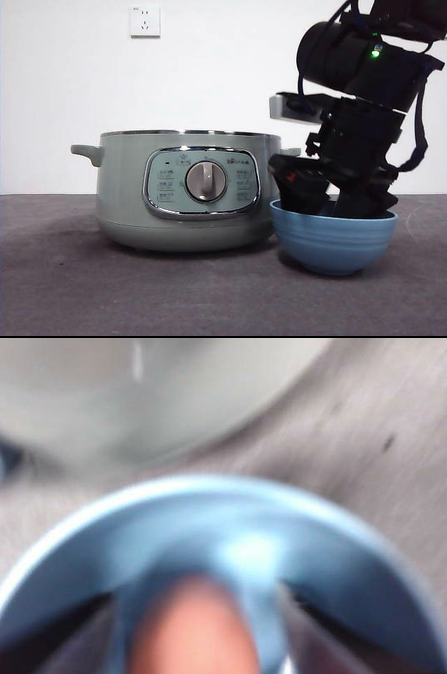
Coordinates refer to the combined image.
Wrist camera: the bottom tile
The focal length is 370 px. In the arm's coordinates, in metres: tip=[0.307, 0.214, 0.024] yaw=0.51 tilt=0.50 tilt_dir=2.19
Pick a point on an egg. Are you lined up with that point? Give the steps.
Egg: pixel (191, 652)
Where the gripper would land: (199, 599)
Offset right in the image ≈ -0.001 m
Offset up in the image ≈ -0.013 m
Image right, in the arm's axes = (cos(yaw), sin(yaw)) = (cos(0.51), sin(0.51)) = (0.873, 0.488)
Image up, in the arm's axes = (-sin(yaw), cos(yaw)) = (-0.488, 0.873)
Move = offset right × image right + offset up × image up = -0.001 × (0.873, 0.488) + (-0.013) × (-0.488, 0.873) = (0.005, -0.012) m
Goal = tip + move = (0.307, 0.214) + (0.005, -0.012) = (0.312, 0.202) m
Distance to move = √(0.005² + (-0.012)²) = 0.013 m
Lined up (within 0.02 m)? 0.013 < 0.02, so yes
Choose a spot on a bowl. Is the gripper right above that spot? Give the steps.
Bowl: pixel (61, 578)
Where the gripper would land: (199, 599)
Offset right in the image ≈ -0.037 m
Offset up in the image ≈ 0.007 m
Image right, in the arm's axes = (cos(yaw), sin(yaw)) = (cos(0.51), sin(0.51)) = (0.873, 0.488)
Image up, in the arm's axes = (-sin(yaw), cos(yaw)) = (-0.488, 0.873)
Move = offset right × image right + offset up × image up = -0.037 × (0.873, 0.488) + 0.007 × (-0.488, 0.873) = (-0.036, -0.012) m
Goal = tip + move = (0.307, 0.214) + (-0.036, -0.012) = (0.271, 0.202) m
Distance to move = √((-0.036)² + (-0.012)²) = 0.038 m
Lined up (within 0.02 m)? 0.038 ≥ 0.02, so no
